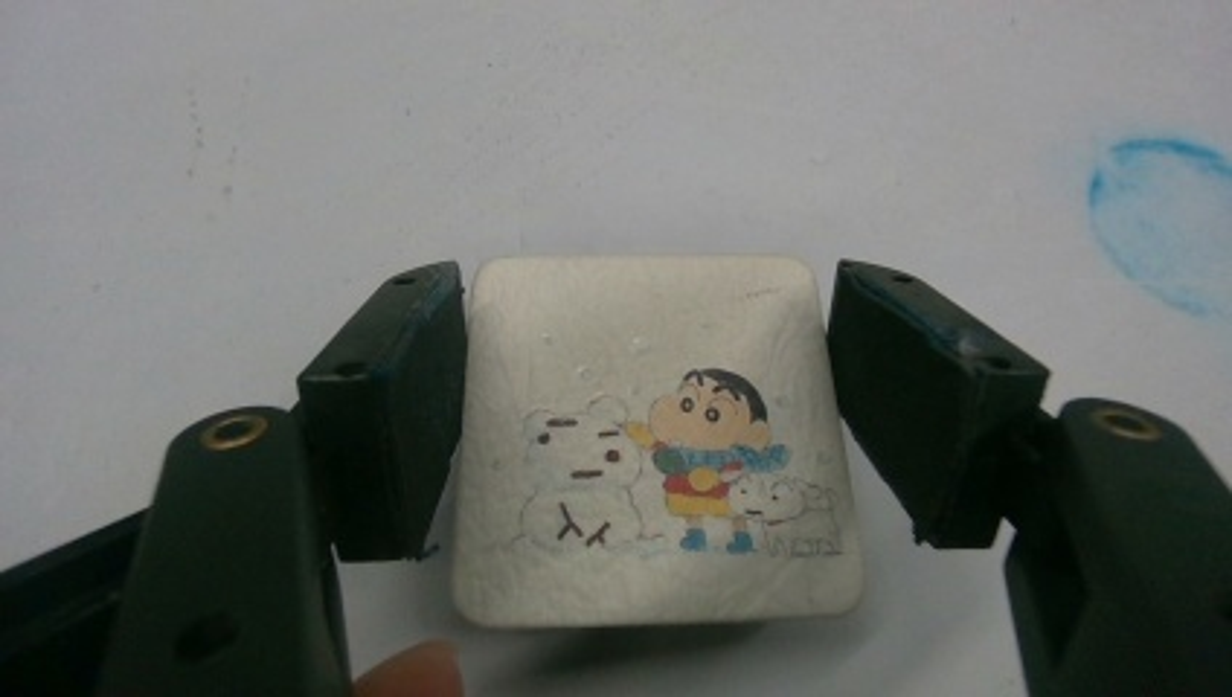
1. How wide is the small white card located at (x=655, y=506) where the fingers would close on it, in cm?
5.4
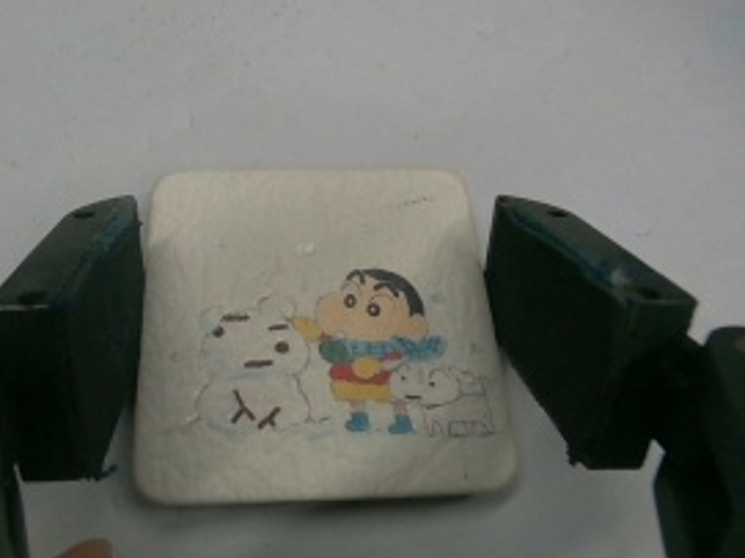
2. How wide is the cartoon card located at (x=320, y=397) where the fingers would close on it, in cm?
5.3
